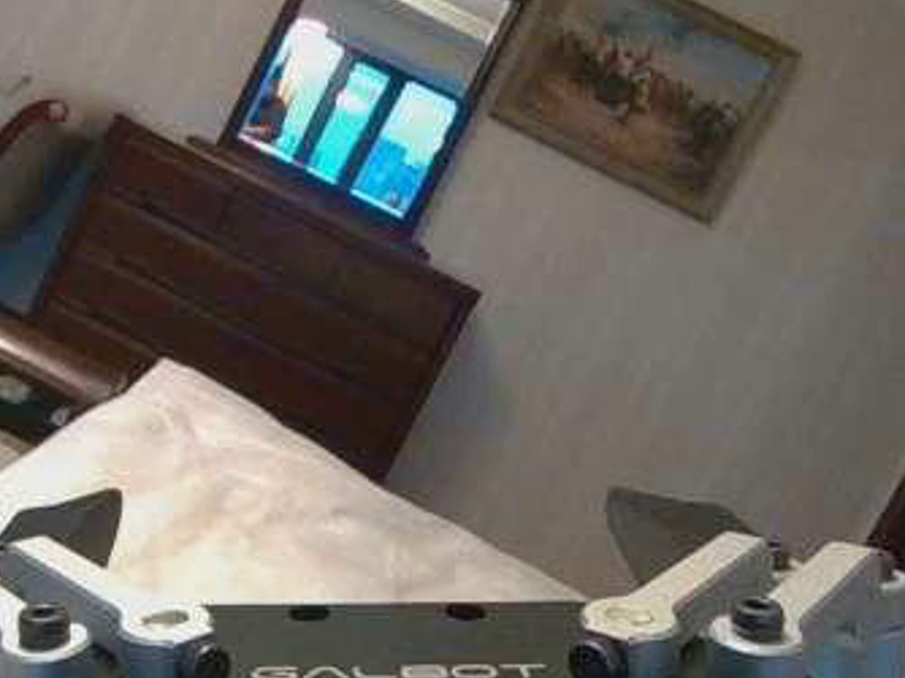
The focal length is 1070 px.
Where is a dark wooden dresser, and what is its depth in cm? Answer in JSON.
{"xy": [191, 264], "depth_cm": 300.4}
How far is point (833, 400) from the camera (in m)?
3.40
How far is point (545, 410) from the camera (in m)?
3.45
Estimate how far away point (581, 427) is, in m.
3.45
